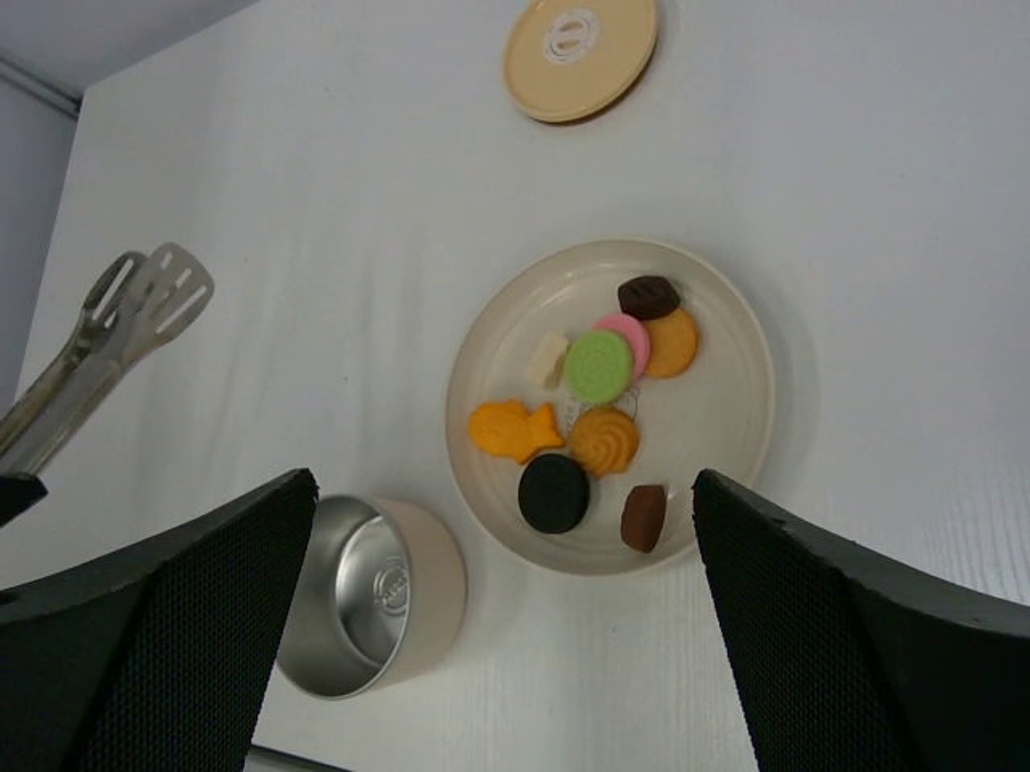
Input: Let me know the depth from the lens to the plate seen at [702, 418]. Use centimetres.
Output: approximately 34.9 centimetres
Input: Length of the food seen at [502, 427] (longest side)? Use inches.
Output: approximately 2.2 inches
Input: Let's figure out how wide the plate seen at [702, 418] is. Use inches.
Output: approximately 7.7 inches
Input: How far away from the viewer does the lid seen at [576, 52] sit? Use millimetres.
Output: approximately 443 millimetres
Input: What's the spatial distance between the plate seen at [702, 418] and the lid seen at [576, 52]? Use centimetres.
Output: approximately 27.8 centimetres
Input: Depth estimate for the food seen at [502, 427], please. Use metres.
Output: approximately 0.390 metres
